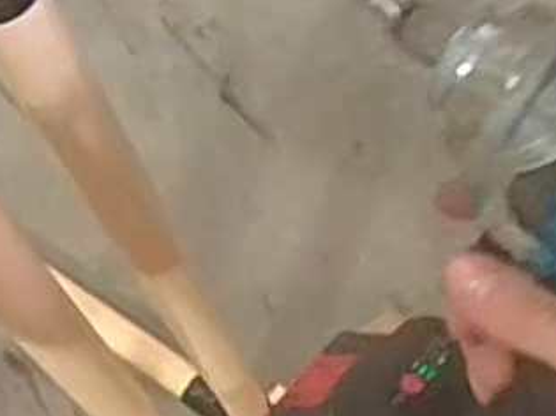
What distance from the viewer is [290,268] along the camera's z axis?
3.204ft

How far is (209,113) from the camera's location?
3.377ft

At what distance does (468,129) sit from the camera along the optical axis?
326 mm

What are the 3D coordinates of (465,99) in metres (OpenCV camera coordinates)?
(0.049, -0.028, 0.326)

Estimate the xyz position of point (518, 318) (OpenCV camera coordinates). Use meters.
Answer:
(0.068, 0.031, 0.348)

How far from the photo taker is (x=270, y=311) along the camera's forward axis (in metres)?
0.975

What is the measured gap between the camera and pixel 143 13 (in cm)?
109.3

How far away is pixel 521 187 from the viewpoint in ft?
1.043

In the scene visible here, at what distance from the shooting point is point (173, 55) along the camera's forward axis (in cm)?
105.7

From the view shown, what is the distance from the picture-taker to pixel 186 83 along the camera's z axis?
102.7 cm

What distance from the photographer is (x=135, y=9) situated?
109.4 cm

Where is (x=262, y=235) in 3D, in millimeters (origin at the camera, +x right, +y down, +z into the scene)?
(-12, 21, 974)
